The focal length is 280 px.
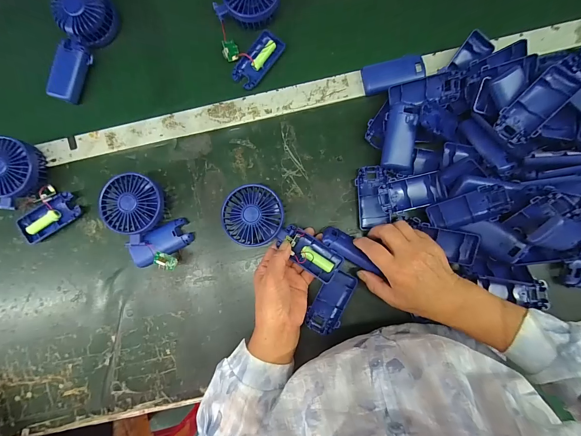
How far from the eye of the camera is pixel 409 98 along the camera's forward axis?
40.3 centimetres

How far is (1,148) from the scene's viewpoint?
0.400 m

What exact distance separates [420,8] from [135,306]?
699 millimetres

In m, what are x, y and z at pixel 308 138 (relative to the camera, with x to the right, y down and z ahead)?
(0.028, -0.123, 0.438)

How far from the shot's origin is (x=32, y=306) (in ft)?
1.426

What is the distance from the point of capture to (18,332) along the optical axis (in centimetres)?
43.4

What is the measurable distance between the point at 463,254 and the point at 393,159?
0.164 metres

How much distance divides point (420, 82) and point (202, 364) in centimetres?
51.5

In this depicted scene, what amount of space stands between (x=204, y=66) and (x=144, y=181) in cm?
32.3

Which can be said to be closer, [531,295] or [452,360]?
[452,360]

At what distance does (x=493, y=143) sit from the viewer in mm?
377

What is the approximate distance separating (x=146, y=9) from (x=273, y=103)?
323 millimetres

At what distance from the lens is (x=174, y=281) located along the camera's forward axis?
43.2 centimetres

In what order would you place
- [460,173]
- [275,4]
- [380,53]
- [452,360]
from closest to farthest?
[452,360], [460,173], [275,4], [380,53]

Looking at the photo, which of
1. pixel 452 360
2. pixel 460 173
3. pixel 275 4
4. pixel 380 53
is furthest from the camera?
pixel 380 53

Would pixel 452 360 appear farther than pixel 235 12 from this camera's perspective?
No

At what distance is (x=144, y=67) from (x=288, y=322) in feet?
1.859

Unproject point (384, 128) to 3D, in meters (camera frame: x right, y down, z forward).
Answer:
(0.135, -0.128, 0.404)

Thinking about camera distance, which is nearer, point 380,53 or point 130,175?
point 130,175

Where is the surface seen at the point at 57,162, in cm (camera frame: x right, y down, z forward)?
(-36.6, -8.6, 44.3)

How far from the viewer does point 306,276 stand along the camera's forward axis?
1.331 ft

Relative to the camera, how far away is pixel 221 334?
425mm

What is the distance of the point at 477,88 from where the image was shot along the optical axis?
377 millimetres
